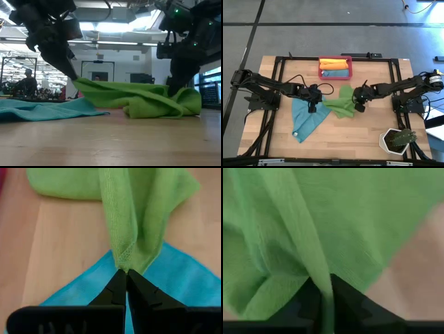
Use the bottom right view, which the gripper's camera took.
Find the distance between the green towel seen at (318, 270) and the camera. 0.094 m
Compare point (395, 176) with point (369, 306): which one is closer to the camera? point (369, 306)
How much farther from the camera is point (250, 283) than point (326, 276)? 0.035 m
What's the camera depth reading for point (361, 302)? 0.069 m
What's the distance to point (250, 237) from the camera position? 0.118 m
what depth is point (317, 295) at 0.074 m
